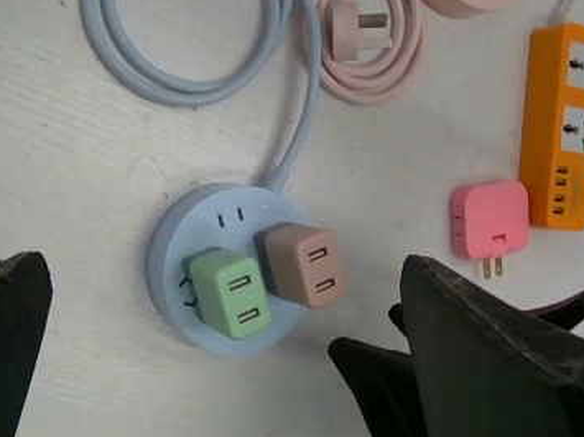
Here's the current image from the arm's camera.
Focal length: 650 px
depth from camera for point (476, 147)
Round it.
20 inches

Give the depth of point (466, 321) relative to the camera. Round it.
4 inches

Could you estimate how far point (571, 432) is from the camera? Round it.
3 inches

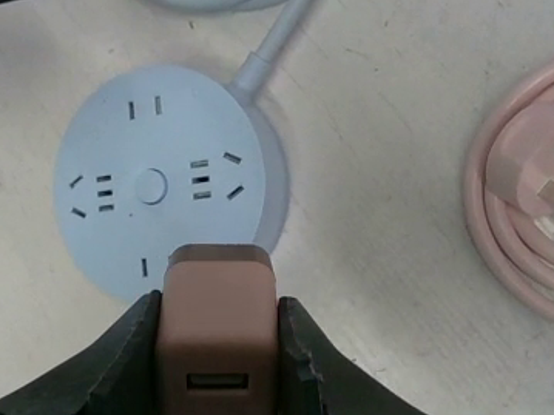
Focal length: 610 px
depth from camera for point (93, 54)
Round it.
12 inches

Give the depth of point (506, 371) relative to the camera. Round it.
9 inches

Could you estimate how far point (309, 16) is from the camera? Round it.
10 inches

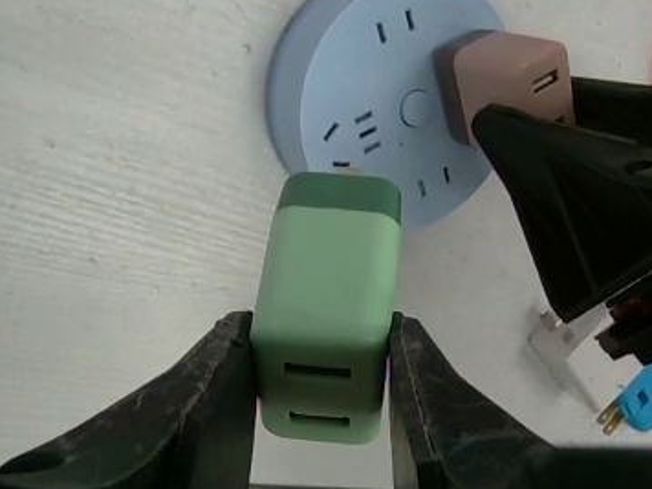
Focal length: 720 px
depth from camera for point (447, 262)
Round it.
14 inches

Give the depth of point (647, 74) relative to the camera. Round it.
14 inches

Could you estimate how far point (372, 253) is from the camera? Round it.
6 inches

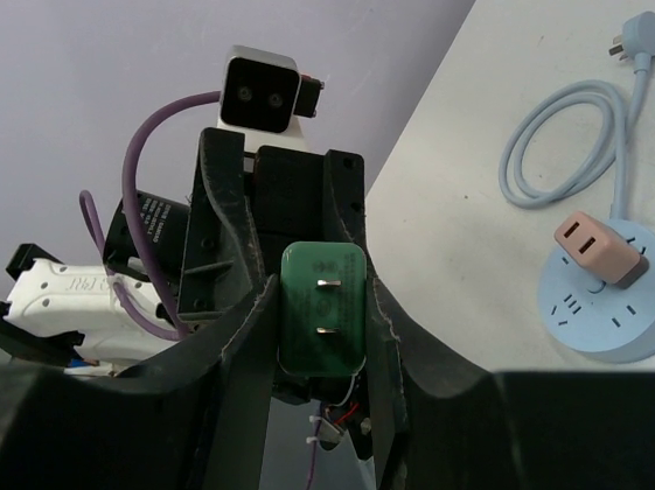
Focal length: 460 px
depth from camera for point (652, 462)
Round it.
1 inch

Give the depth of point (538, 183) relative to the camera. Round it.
17 inches

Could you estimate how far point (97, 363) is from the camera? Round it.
20 inches

